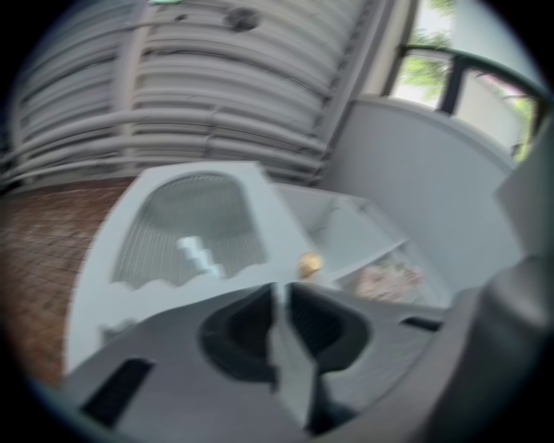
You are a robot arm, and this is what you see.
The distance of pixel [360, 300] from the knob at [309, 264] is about 5.8cm.
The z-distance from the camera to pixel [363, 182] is 101.3cm.
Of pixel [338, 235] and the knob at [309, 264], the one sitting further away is pixel [338, 235].
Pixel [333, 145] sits 125.3cm from the camera.
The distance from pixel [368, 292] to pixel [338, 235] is 36.9cm.
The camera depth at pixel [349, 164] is 111.8cm.
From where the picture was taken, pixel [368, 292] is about 20.9cm away.
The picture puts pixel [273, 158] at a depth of 96.2cm.
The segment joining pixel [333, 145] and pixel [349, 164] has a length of 31.8cm.
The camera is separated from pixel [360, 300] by 6.4cm.
